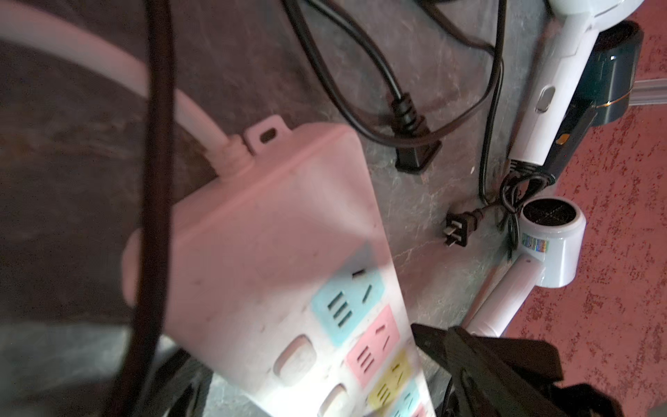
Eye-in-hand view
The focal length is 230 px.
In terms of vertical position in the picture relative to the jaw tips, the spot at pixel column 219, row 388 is further down.
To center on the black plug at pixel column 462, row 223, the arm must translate right.
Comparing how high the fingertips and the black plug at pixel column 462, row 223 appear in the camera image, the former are lower.
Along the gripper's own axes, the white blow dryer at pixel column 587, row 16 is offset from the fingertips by 23.7 cm right, 13.8 cm up and 20.4 cm forward.
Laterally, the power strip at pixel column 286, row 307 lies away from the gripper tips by 1.5 cm left.
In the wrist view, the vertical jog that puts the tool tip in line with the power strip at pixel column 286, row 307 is 2.5 cm up.
